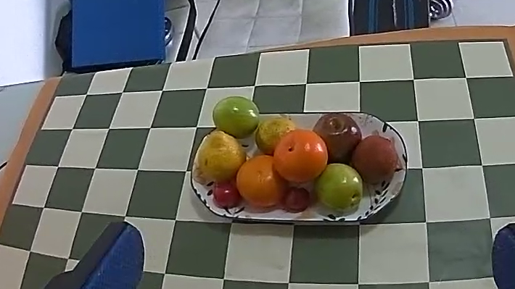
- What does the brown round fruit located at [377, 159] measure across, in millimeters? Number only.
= 52
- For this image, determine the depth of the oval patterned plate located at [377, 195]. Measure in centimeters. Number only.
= 52.8
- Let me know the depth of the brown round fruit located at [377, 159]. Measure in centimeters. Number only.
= 51.2
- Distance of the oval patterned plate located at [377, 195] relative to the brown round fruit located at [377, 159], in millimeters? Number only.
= 49
